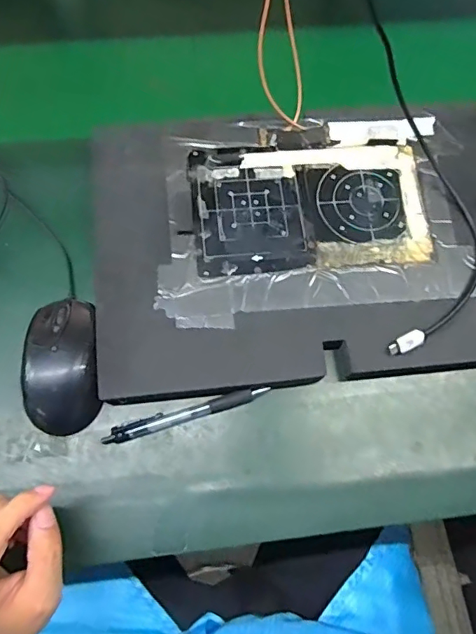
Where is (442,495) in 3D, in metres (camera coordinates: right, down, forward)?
(0.165, 0.144, 0.403)

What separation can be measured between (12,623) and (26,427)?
0.141 m

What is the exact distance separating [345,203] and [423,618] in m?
0.446

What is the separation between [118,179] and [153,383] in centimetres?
19.1

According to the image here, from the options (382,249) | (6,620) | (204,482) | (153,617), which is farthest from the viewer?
(153,617)

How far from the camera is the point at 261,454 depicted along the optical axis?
41.6cm

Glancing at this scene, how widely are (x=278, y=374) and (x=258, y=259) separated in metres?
0.101

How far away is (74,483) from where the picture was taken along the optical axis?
0.392 meters

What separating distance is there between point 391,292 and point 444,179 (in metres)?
0.125

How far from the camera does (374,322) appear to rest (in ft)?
1.371

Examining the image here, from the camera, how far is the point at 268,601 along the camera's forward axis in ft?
1.764

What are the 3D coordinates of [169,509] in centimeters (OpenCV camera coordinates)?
(-5.3, 14.9, 38.8)

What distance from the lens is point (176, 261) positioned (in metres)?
0.432

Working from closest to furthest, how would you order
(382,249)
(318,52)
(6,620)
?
(6,620) → (382,249) → (318,52)

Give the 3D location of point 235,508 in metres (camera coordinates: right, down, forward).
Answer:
(-0.002, 0.154, 0.402)

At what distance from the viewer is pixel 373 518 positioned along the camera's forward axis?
0.402 m

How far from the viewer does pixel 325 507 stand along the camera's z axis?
40.6 cm

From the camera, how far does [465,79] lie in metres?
0.683

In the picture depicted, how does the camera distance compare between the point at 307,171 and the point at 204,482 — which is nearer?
the point at 204,482

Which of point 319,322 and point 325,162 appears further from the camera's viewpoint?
point 325,162

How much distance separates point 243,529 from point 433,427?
0.181 meters

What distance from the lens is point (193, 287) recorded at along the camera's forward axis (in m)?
0.425

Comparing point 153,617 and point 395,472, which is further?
point 153,617
